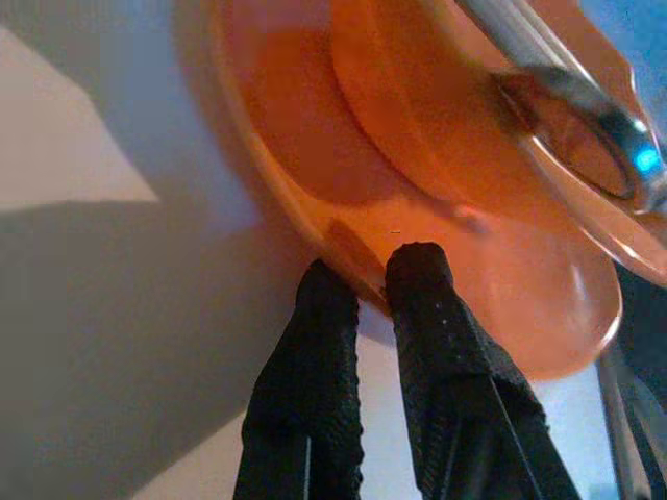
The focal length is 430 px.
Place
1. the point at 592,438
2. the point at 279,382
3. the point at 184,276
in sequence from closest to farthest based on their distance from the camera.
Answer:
the point at 279,382, the point at 184,276, the point at 592,438

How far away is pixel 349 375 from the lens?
6.7 centimetres

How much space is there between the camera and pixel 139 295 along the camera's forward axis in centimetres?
8.1

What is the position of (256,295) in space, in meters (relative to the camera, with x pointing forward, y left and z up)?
(0.092, 0.018, -0.010)

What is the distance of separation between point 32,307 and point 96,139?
0.114ft

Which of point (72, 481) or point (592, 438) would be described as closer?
point (72, 481)

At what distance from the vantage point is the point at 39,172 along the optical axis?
0.08 m

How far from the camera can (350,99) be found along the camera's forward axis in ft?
0.40

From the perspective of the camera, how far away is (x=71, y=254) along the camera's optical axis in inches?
2.98

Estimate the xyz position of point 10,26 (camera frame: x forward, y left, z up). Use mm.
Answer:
(81, 63, 43)

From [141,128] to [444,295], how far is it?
0.235 feet

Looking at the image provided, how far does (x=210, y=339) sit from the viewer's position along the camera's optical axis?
8.5 centimetres

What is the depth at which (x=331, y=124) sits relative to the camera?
0.12m

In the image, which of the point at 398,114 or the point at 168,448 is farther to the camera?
the point at 398,114

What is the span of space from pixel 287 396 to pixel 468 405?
0.03m

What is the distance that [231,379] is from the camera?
0.279ft

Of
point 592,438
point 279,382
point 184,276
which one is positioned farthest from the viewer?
point 592,438

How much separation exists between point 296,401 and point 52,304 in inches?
1.83

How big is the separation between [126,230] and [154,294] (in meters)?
0.01

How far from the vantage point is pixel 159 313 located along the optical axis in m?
0.08

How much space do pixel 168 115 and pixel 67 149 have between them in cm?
2.2

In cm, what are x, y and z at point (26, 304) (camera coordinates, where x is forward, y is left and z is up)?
(7.0, 5.2, -0.9)

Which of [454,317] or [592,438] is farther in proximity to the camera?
[592,438]
